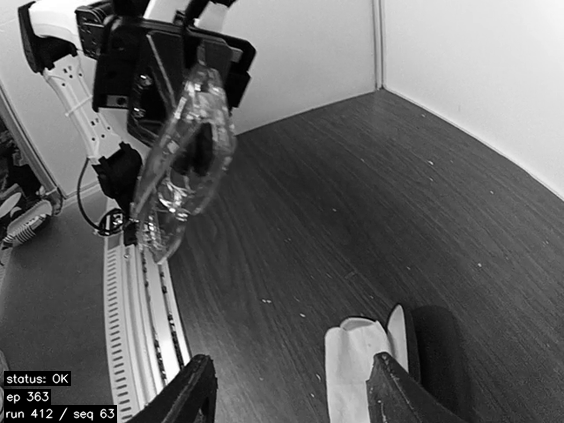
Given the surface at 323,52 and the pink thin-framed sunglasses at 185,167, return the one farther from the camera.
My answer is the surface at 323,52.
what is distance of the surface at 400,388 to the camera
Roughly 6.6 centimeters from the viewpoint.
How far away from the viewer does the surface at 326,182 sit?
Maybe 55.0 centimeters.
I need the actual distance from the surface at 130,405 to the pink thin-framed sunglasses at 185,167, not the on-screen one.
Roughly 35.8 centimeters in a straight line.
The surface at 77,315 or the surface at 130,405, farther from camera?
Probably the surface at 77,315.
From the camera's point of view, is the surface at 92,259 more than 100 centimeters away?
nope
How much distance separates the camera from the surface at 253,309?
The surface at 253,309 sits about 38.4 centimeters away.
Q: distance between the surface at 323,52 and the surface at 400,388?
About 85.2 centimeters, straight-line.
